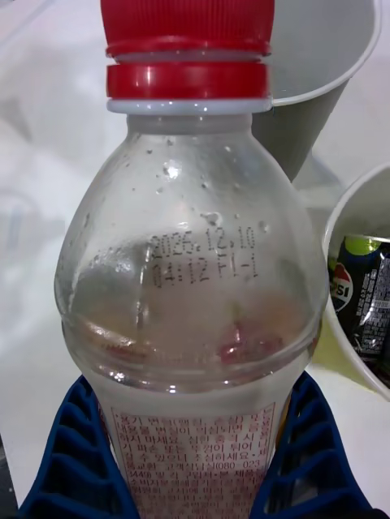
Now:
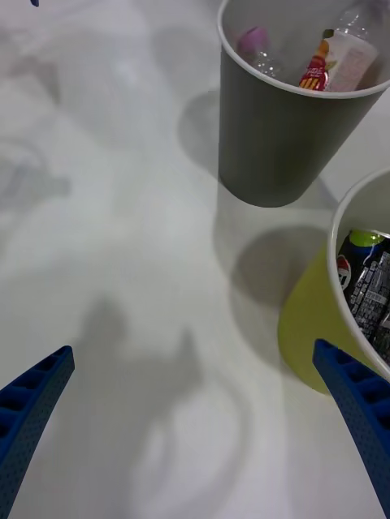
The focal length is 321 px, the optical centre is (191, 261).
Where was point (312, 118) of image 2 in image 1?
[284, 120]
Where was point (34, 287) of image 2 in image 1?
[58, 333]
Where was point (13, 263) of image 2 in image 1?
[33, 314]
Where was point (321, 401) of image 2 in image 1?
[352, 386]
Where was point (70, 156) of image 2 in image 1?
[57, 193]
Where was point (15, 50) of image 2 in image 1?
out of view
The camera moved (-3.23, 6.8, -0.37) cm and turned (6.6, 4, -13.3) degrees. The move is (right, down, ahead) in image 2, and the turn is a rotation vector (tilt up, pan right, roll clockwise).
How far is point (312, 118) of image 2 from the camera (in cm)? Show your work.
In image 1: (284, 120)
Lens distortion: small
Corrected for the turn = (284, 120) rotated by (-6.6, -4, 13.3) degrees = (281, 185)
Parallax in y = 185 - 118 = 67 px
Pixels from centre = 185 - 261 = -76 px
Depth = (focal length * move down - pixels from centre * move ahead) / parallax = (321 * 6.8 - (-76) * (-0.37)) / 67 = (2182.8 - 28.12) / 67 = 2154.68 / 67 = 32.2 cm
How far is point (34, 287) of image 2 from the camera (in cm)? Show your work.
In image 1: (58, 333)
Lens distortion: small
Corrected for the turn = (58, 333) rotated by (-6.6, -4, 13.3) degrees = (8, 338)
Parallax in y = 338 - 287 = 51 px
Pixels from centre = 338 - 261 = 77 px
Depth = (focal length * move down - pixels from centre * move ahead) / parallax = (321 * 6.8 - 77 * (-0.37)) / 51 = (2182.8 - (-28.49)) / 51 = 2211.29 / 51 = 43.4 cm
